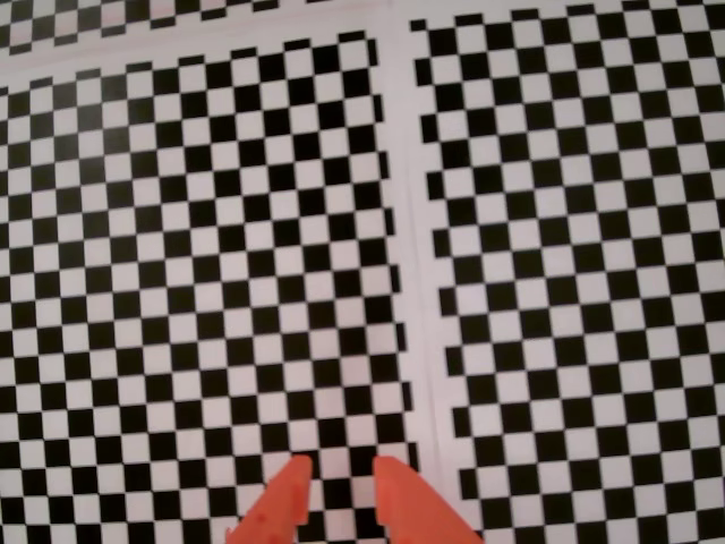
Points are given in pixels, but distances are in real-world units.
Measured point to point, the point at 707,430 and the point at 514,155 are 8 cm apart.
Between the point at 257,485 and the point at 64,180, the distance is 9 cm.
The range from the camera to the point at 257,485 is 10 cm.
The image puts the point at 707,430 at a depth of 10 cm.
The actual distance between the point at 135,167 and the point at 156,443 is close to 7 cm.
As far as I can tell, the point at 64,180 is 10 cm from the camera.
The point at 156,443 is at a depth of 10 cm.
